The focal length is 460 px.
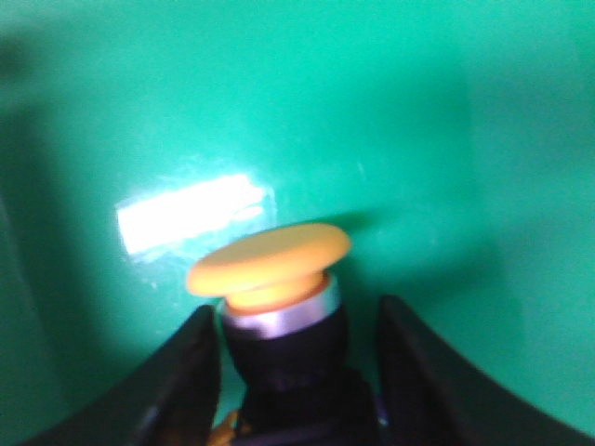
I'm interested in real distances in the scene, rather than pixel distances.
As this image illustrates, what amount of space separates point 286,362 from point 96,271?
0.209 ft

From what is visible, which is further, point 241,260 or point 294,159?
point 294,159

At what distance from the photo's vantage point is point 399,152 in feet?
0.404

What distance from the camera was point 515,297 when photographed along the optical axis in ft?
0.406

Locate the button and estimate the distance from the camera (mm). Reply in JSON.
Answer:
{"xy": [269, 258], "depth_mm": 98}

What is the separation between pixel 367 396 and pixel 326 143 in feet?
0.217

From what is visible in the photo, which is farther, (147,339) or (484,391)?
(147,339)

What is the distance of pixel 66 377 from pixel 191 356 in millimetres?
62

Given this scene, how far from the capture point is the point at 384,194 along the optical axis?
12.4 cm

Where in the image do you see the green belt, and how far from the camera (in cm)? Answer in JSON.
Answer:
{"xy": [418, 111], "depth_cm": 12.2}

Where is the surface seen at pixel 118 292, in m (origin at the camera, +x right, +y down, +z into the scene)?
(-0.049, 0.022, 0.129)

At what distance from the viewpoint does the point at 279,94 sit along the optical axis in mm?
124

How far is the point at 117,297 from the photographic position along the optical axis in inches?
5.09

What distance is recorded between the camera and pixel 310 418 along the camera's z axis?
0.312 feet

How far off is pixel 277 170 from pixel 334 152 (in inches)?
0.64

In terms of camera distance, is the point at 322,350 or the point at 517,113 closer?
the point at 322,350

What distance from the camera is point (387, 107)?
0.402ft

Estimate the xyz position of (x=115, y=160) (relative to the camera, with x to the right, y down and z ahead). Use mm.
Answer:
(-50, -14, 128)

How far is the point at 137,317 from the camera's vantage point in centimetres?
12.9
